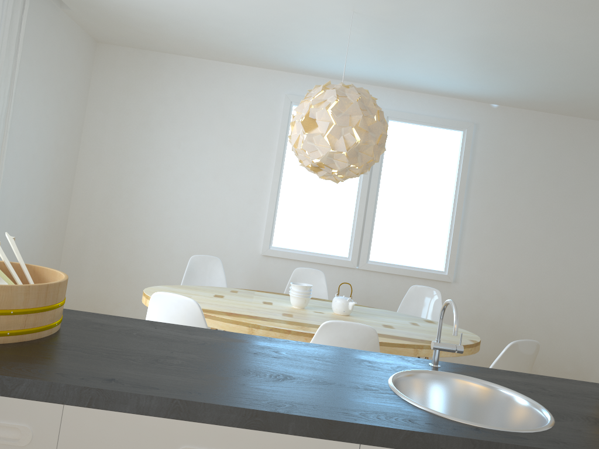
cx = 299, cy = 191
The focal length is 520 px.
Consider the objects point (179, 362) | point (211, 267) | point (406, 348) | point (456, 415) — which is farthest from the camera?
point (211, 267)

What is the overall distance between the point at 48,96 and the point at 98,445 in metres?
3.80

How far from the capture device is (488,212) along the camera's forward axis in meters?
5.12

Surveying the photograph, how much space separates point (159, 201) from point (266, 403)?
4140 mm

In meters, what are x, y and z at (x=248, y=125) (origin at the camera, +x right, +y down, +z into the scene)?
(-0.50, -0.64, 5.06)

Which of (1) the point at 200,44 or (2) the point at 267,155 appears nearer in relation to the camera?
(1) the point at 200,44

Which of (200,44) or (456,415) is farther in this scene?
(200,44)

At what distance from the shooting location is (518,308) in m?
5.10

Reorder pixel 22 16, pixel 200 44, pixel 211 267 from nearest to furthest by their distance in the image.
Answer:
pixel 22 16 → pixel 211 267 → pixel 200 44

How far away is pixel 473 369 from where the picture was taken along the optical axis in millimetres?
1621

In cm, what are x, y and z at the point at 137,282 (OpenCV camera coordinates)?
(-156, 87, 497)

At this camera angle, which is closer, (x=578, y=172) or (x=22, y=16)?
(x=22, y=16)

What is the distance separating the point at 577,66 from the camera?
3.77m

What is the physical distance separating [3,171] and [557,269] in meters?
4.93

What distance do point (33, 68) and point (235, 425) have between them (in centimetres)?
370

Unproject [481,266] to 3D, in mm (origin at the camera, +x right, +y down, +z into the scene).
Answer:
(1794, 733, 5097)

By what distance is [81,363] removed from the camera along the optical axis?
116 centimetres

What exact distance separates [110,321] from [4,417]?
1.73 ft

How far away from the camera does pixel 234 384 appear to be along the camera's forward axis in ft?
3.84

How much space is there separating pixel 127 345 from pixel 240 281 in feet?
12.1

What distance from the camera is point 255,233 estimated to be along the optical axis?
16.5 feet

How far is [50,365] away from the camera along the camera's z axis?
1119 mm

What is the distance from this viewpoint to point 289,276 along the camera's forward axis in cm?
503
